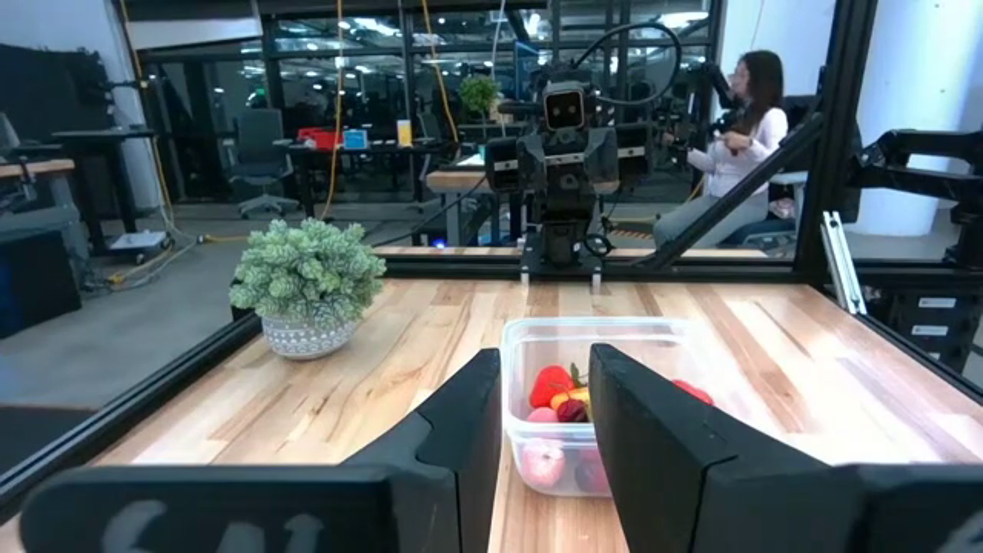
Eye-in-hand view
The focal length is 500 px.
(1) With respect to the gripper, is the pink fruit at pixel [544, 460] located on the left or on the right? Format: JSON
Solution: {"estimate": "right"}
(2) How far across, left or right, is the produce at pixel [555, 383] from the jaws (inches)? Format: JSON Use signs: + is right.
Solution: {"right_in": 1.5}
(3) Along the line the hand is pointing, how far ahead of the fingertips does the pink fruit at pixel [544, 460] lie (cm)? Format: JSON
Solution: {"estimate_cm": 15.8}
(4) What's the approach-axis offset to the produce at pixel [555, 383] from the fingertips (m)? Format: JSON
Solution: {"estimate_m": 0.261}
